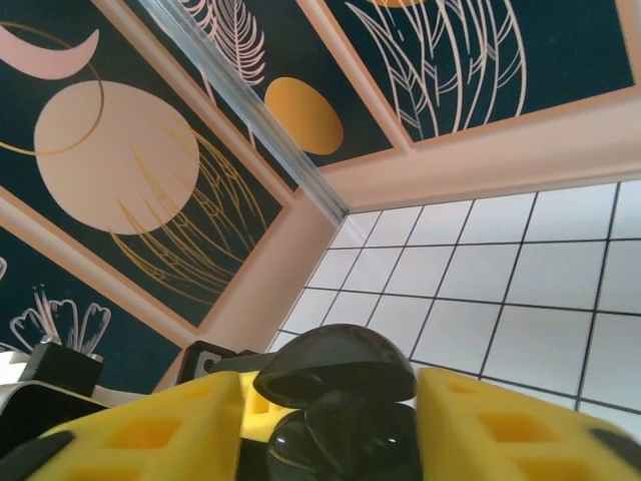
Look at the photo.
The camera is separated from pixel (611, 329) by 403 millimeters.
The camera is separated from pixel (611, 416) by 356 millimeters.
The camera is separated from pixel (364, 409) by 96 millimeters.
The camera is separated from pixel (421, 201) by 751 millimeters.
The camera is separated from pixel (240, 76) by 761 millimeters.
